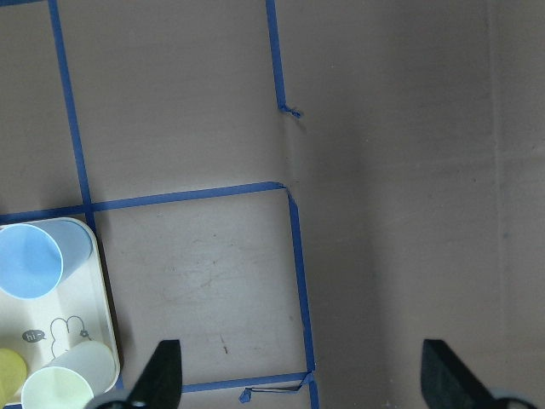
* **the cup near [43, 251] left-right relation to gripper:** Left.
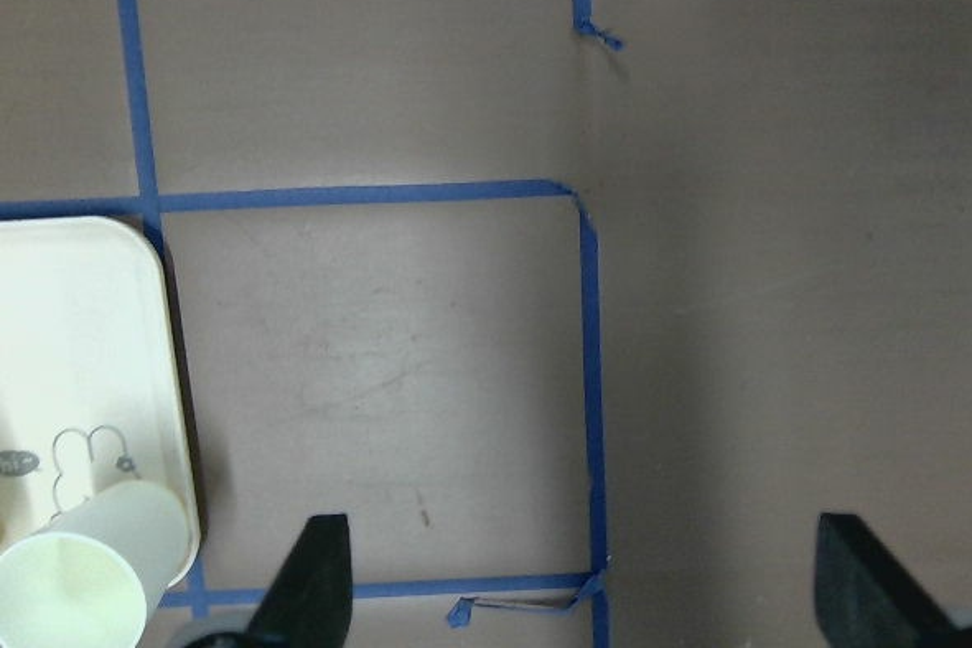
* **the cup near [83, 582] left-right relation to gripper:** Left.
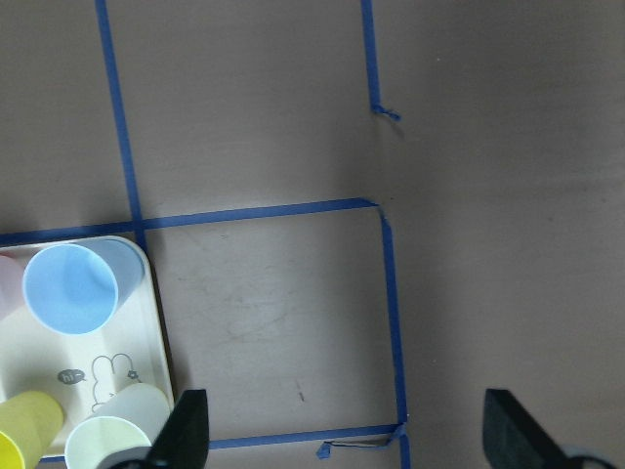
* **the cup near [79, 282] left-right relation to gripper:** Left.
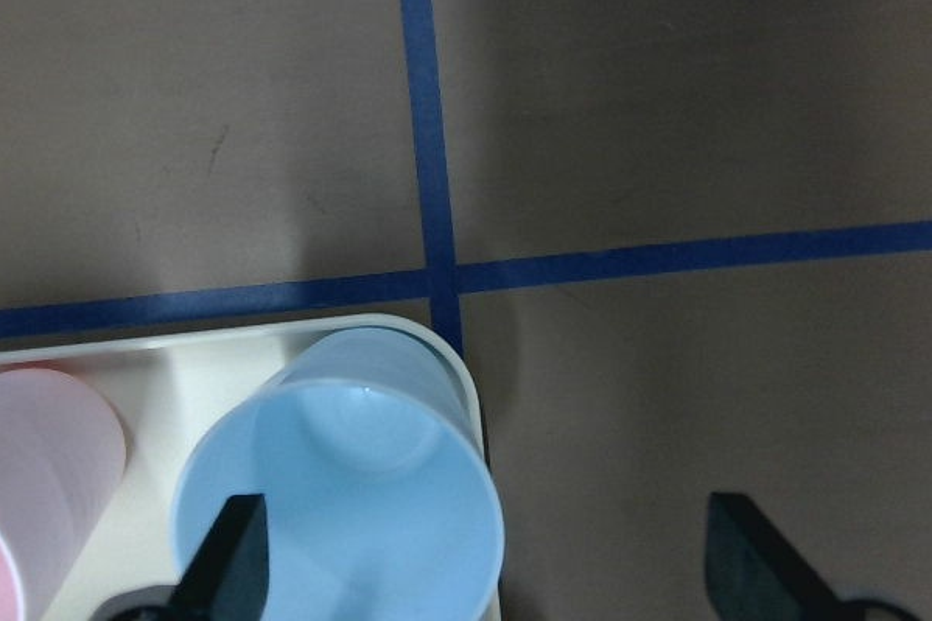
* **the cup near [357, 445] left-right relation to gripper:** Left.
